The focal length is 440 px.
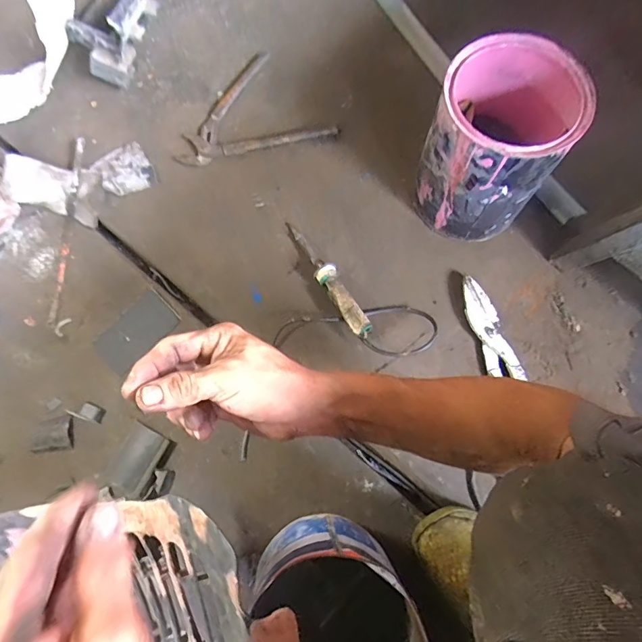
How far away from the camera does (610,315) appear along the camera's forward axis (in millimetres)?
615

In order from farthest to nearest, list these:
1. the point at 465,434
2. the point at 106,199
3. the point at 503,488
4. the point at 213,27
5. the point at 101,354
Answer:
the point at 213,27 → the point at 106,199 → the point at 101,354 → the point at 465,434 → the point at 503,488

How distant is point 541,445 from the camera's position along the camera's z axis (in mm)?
335

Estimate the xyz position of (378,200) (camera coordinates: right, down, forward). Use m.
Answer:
(0.086, -0.180, 0.662)

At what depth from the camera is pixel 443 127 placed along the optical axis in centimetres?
50.6

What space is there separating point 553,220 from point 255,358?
1.751 ft

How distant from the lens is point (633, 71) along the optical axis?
64.2 cm

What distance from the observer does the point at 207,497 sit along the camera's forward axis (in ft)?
1.859

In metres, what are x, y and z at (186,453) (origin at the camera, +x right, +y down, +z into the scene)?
(-0.174, 0.172, 0.576)

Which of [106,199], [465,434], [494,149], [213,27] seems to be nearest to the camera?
[465,434]

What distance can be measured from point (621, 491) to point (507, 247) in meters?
0.502

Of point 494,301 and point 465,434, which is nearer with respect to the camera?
point 465,434

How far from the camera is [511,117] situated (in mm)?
619

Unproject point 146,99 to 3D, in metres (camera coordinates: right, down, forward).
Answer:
(-0.287, -0.363, 0.728)

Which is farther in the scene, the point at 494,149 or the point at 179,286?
the point at 179,286

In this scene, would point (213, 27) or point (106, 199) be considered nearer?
point (106, 199)

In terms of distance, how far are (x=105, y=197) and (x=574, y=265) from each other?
27.38 inches

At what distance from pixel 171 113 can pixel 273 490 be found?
0.603 metres

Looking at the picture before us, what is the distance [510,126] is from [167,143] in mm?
518

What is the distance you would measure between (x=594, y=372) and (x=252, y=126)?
2.031ft

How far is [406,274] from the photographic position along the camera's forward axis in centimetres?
63.8

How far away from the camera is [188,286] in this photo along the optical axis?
0.644 m

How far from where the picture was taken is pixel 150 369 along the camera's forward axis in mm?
295
